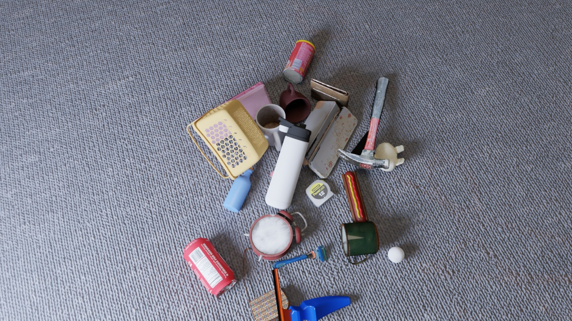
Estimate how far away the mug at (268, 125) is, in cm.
116.0
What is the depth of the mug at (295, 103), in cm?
120.0
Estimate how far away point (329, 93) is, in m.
1.188
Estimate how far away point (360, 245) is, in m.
0.994
